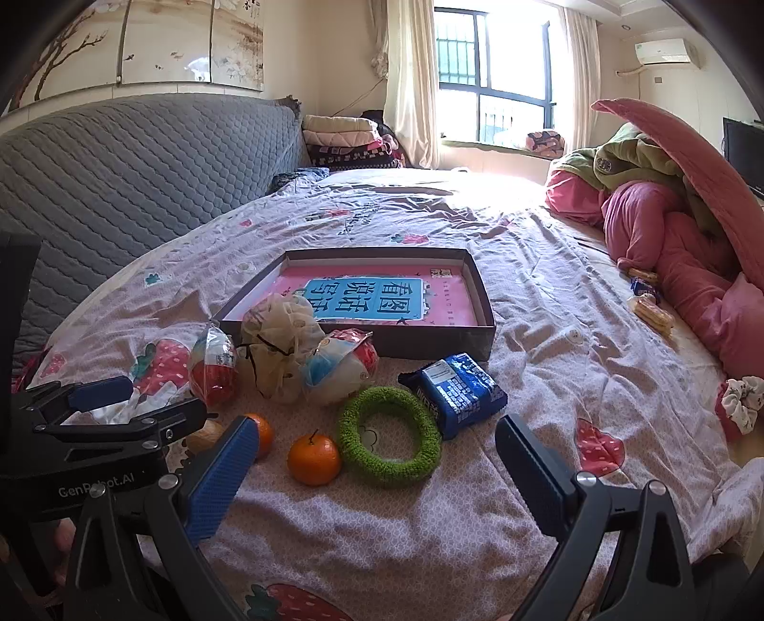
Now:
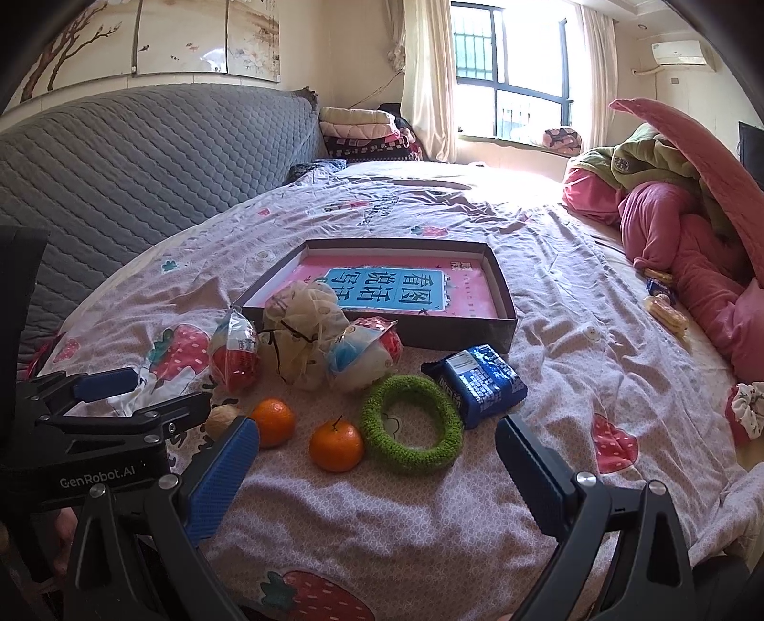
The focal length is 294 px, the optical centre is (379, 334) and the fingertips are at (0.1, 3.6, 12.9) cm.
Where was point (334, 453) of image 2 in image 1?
[312, 466]
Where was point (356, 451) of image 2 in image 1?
[333, 464]
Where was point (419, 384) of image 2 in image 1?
[396, 395]
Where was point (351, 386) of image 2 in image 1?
[326, 400]
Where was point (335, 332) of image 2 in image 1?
[311, 345]
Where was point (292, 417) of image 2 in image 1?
[271, 431]
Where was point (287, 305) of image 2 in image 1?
[264, 318]
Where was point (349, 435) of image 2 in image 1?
[326, 449]
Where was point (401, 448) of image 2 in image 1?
[378, 461]
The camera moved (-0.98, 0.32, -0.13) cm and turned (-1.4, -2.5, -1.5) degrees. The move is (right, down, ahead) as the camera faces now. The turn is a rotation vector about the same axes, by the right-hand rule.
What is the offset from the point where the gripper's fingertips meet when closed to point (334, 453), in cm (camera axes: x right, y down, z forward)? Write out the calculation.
Match in image 1: (312, 466)
Lens distortion: too large to triangulate
Depth by eye ~ 18.1 cm
Right of the camera ~ -2.9 cm
Down from the camera ~ 7.8 cm
Offset = (right, down, depth) - fingertips = (-2.9, 7.8, 18.1) - (0.1, 3.6, 12.9) = (-3.0, 4.2, 5.2) cm
Would the fingertips close on that exact spot? no
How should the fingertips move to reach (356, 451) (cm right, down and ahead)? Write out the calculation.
Match in image 1: (333, 464)
Lens distortion: too large to triangulate
Depth by eye ~ 18.4 cm
Right of the camera ~ -1.5 cm
Down from the camera ~ 7.8 cm
Offset = (right, down, depth) - fingertips = (-1.5, 7.8, 18.4) - (0.1, 3.6, 12.9) = (-1.6, 4.2, 5.5) cm
Would the fingertips close on that exact spot? no
